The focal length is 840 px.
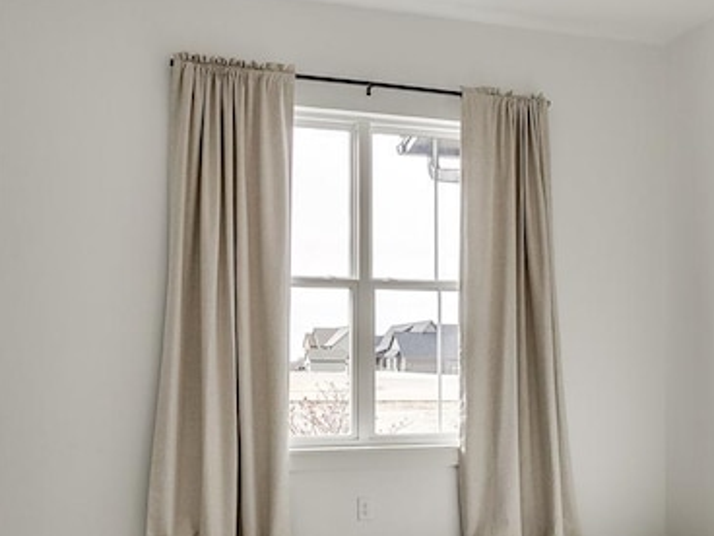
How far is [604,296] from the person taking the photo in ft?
14.6

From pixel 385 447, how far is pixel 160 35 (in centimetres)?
220

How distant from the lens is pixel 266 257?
3.91 m

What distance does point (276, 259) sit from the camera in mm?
3918

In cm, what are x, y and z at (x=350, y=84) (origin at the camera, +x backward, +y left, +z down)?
(-420, 3, -89)

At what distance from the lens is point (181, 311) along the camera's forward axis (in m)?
3.79

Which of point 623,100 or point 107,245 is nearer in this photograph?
point 107,245

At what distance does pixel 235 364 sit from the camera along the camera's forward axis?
12.5 feet

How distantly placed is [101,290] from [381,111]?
5.20 ft

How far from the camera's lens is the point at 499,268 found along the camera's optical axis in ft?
13.9

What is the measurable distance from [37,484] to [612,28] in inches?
143

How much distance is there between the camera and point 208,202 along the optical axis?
12.6 ft

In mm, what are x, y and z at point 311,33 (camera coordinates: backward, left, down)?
(-4200, 216, -1125)

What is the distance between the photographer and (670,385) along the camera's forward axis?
4450 millimetres

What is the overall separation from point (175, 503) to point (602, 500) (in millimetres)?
2207

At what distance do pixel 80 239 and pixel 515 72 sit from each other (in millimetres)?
2326

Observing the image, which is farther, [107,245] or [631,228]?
[631,228]

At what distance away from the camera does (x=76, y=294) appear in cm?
380

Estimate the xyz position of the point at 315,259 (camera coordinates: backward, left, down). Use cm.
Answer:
(-420, 20, -4)

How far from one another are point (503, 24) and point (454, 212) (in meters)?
1.01
